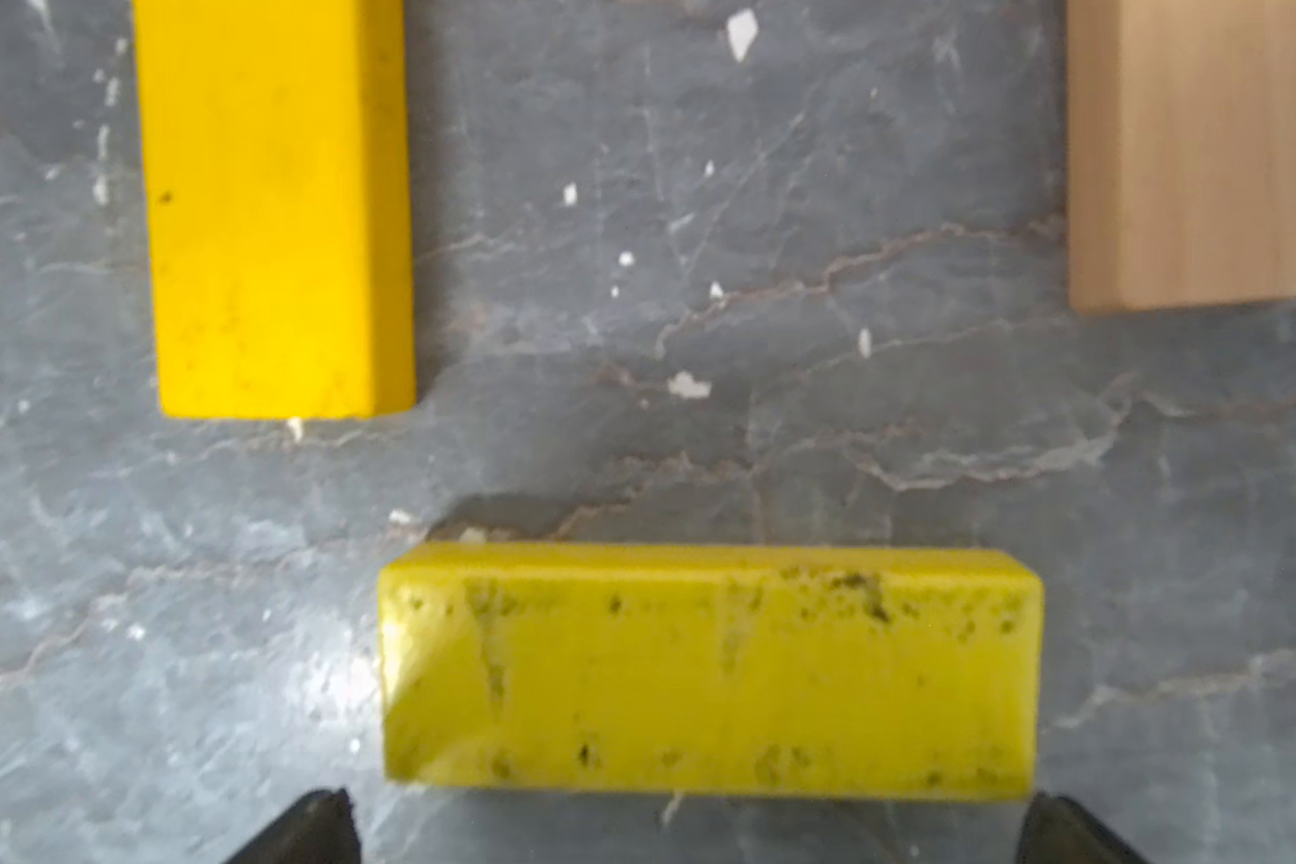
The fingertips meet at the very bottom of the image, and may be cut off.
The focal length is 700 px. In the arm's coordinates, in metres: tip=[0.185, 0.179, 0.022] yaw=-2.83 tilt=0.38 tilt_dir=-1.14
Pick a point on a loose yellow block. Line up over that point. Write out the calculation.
Loose yellow block: pixel (708, 670)
Spot straight below the gripper: (707, 761)
Offset right in the picture ≈ 0.001 m
Offset up in the picture ≈ 0.022 m
Picture right, in the arm's axes = (cos(yaw), sin(yaw)) = (cos(-2.83), sin(-2.83)) = (-0.952, -0.307)
Picture up, in the arm's axes = (-sin(yaw), cos(yaw)) = (0.307, -0.952)
Move = offset right × picture right + offset up × picture up = 0.001 × (-0.952, -0.307) + 0.022 × (0.307, -0.952) = (0.006, -0.021) m
Goal = tip + move = (0.185, 0.179) + (0.006, -0.021) = (0.191, 0.158) m
Distance to move = √(0.006² + (-0.021)²) = 0.022 m
Lined up already (within 0.02 m)? 0.022 ≥ 0.02, so no
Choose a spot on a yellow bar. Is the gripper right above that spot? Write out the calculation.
Yellow bar: pixel (272, 109)
Spot straight below the gripper: (707, 761)
Offset right in the picture ≈ -0.055 m
Offset up in the picture ≈ 0.089 m
Picture right, in the arm's axes = (cos(yaw), sin(yaw)) = (cos(-2.83), sin(-2.83)) = (-0.952, -0.307)
Picture up, in the arm's axes = (-sin(yaw), cos(yaw)) = (0.307, -0.952)
Move = offset right × picture right + offset up × picture up = -0.055 × (-0.952, -0.307) + 0.089 × (0.307, -0.952) = (0.080, -0.068) m
Goal = tip + move = (0.185, 0.179) + (0.080, -0.068) = (0.265, 0.111) m
Distance to move = √(0.080² + (-0.068)²) = 0.105 m
Lined up (within 0.02 m)? 0.105 ≥ 0.02, so no
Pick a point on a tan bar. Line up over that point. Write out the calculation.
Tan bar: pixel (1212, 56)
Spot straight below the gripper: (707, 761)
Offset right in the picture ≈ 0.062 m
Offset up in the picture ≈ 0.095 m
Picture right, in the arm's axes = (cos(yaw), sin(yaw)) = (cos(-2.83), sin(-2.83)) = (-0.952, -0.307)
Picture up, in the arm's axes = (-sin(yaw), cos(yaw)) = (0.307, -0.952)
Move = offset right × picture right + offset up × picture up = 0.062 × (-0.952, -0.307) + 0.095 × (0.307, -0.952) = (-0.030, -0.109) m
Goal = tip + move = (0.185, 0.179) + (-0.030, -0.109) = (0.155, 0.070) m
Distance to move = √((-0.030)² + (-0.109)²) = 0.113 m
Lined up already (within 0.02 m)? 0.113 ≥ 0.02, so no
